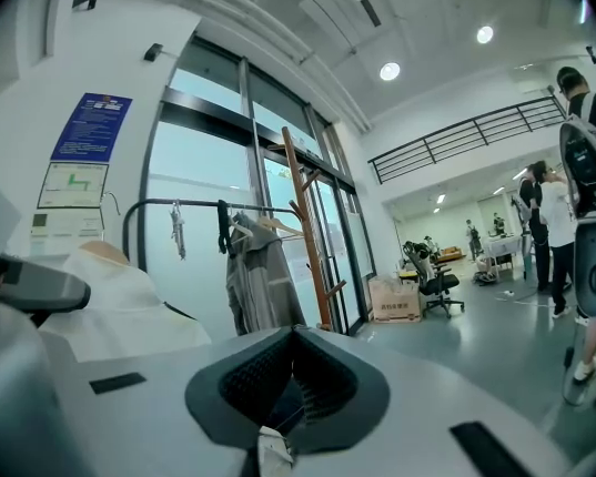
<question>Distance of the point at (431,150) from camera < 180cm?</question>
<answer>No.</answer>
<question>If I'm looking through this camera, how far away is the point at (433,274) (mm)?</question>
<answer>Depth: 2288mm.</answer>
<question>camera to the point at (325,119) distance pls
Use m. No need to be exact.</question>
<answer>Roughly 3.67m.</answer>
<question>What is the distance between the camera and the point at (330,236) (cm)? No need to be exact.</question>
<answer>Maybe 219cm.</answer>
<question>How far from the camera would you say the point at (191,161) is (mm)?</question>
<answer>Around 1111mm.</answer>
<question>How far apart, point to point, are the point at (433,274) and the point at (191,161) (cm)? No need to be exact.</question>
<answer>That's roughly 347cm.</answer>
